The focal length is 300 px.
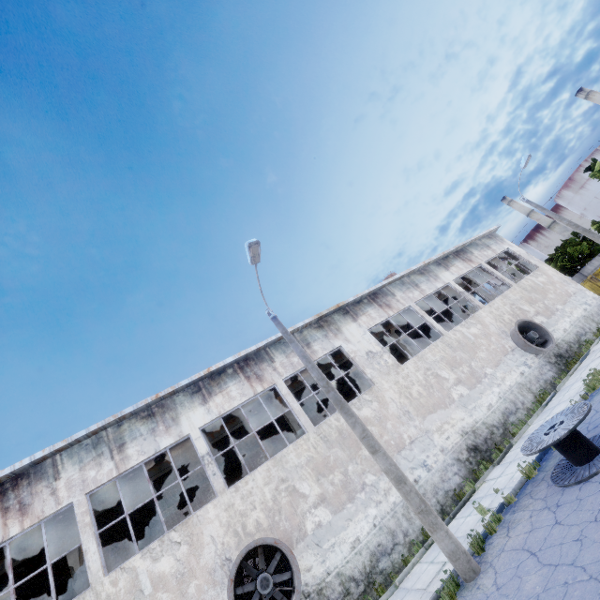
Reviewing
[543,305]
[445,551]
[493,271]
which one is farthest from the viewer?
[493,271]

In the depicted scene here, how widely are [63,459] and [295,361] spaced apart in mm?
9769

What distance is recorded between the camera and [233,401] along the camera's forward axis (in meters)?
13.2

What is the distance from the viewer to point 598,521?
537 cm

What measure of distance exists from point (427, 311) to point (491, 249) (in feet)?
33.3

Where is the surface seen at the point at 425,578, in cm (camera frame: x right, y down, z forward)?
(350, 781, 840)

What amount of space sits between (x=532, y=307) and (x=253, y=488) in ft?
66.1

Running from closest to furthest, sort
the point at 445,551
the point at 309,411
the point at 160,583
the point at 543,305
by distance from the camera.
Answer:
the point at 445,551 → the point at 160,583 → the point at 543,305 → the point at 309,411

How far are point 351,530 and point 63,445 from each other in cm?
1089

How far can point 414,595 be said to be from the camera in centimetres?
806

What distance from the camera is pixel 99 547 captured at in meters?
9.73

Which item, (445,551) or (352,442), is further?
(352,442)

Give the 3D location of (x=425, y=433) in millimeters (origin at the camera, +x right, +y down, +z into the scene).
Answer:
(5560, 5935, 13328)

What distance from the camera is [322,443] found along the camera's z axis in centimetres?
1252

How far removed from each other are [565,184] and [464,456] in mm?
71317

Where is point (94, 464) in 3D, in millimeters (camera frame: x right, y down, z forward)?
(-7588, 6067, 11062)

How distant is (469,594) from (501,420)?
9.84m

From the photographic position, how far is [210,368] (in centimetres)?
1366

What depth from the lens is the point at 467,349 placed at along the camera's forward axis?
16766 mm

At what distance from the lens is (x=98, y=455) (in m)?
11.3

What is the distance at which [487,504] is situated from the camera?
31.4 ft

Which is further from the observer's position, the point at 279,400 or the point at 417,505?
the point at 279,400
